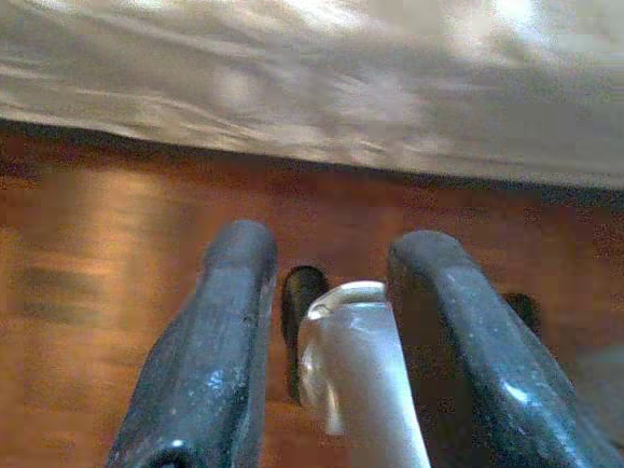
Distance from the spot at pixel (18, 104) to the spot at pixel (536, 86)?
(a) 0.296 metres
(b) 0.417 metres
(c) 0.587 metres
(b) 0.417 metres
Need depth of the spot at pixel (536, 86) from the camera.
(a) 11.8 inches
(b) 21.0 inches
(a) 11.8 inches
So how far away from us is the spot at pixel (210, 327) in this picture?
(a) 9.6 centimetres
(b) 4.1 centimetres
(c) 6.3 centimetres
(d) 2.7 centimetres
(c) 6.3 centimetres
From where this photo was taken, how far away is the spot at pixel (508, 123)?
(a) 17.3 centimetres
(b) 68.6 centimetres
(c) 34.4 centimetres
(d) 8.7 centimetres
(c) 34.4 centimetres
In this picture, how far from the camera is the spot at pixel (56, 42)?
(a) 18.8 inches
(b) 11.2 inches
(b) 11.2 inches
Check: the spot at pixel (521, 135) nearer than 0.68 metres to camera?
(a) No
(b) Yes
(b) Yes
